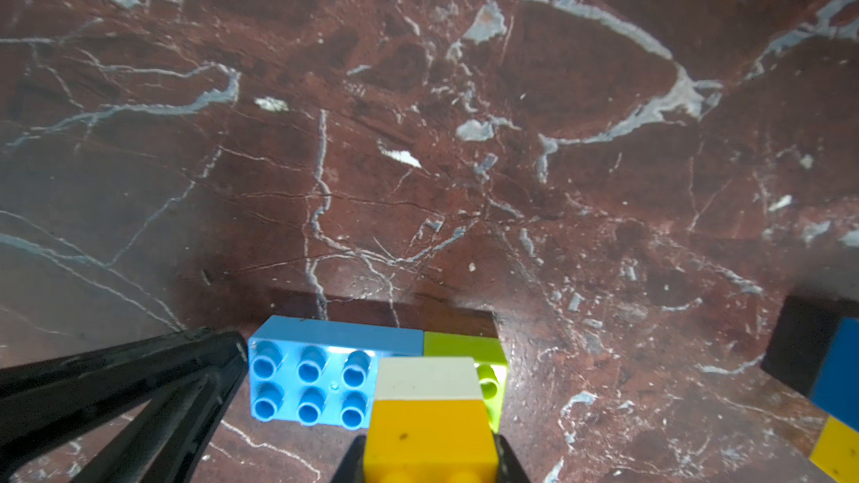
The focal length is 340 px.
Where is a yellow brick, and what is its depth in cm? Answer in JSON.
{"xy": [430, 450], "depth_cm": 8.1}
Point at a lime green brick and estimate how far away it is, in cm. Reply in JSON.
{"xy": [443, 344], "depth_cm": 13.2}
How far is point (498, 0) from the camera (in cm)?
11.2
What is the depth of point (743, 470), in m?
0.156
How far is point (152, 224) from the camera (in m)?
0.132
